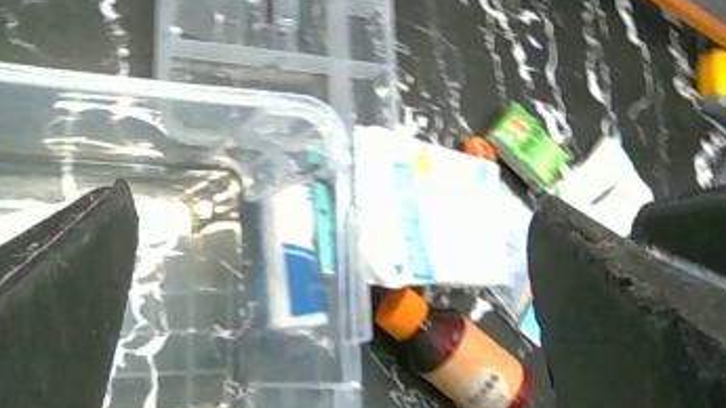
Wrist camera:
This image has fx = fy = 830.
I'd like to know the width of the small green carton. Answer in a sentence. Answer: Width-wise, the small green carton comes in at 1.4 in.
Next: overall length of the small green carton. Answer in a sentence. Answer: The maximum extent of the small green carton is roughly 2.4 in.
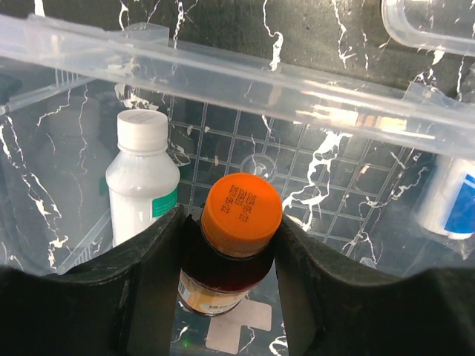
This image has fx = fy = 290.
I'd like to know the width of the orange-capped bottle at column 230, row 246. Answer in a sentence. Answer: Width-wise, the orange-capped bottle at column 230, row 246 comes in at 1.6 in.
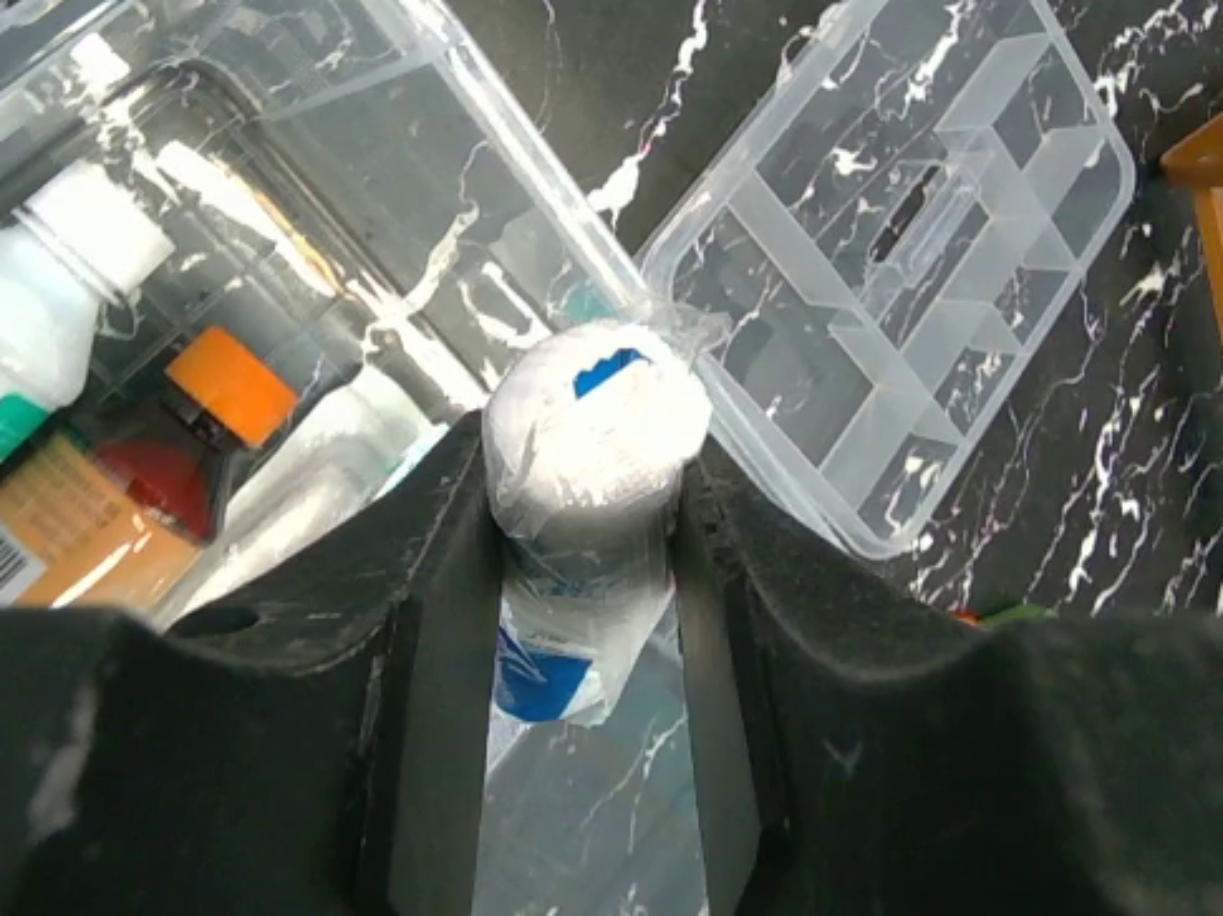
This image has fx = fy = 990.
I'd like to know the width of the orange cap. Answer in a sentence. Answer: Width-wise, the orange cap comes in at 0.6 in.
